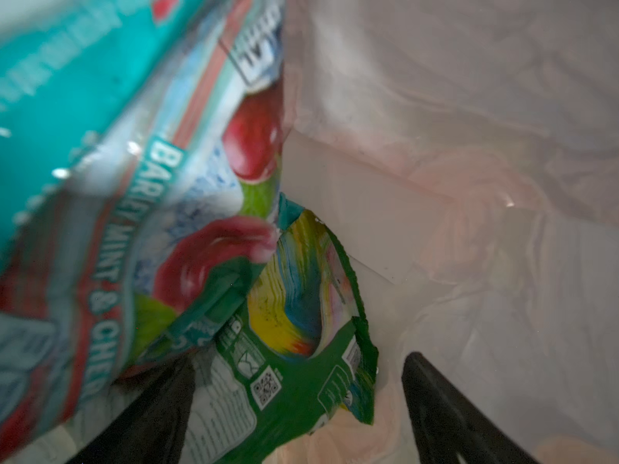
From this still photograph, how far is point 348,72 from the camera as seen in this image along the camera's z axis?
13.5 cm

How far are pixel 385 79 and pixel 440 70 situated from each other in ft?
0.109

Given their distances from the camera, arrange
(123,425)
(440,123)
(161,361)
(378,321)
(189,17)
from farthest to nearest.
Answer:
(378,321) > (440,123) > (161,361) > (123,425) > (189,17)

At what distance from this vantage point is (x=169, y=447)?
0.263ft

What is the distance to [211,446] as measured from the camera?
3.86 inches

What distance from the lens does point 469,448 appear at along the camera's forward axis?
0.064m

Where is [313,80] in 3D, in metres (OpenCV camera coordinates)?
(0.002, -0.074, 0.133)

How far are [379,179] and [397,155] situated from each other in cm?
1.7

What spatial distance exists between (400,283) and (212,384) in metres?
0.121

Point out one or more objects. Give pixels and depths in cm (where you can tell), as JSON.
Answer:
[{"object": "teal-red packet", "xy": [98, 201]}, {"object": "green packet", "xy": [290, 377], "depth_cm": 11.5}]

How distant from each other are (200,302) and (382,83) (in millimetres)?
135

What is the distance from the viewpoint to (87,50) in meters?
0.036

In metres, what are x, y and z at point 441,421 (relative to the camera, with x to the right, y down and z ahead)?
(0.036, 0.049, 0.076)

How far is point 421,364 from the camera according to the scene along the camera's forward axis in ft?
0.287

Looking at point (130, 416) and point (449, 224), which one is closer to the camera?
point (130, 416)

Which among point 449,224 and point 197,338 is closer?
point 197,338

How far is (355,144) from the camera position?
0.146m

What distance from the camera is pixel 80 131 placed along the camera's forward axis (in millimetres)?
37
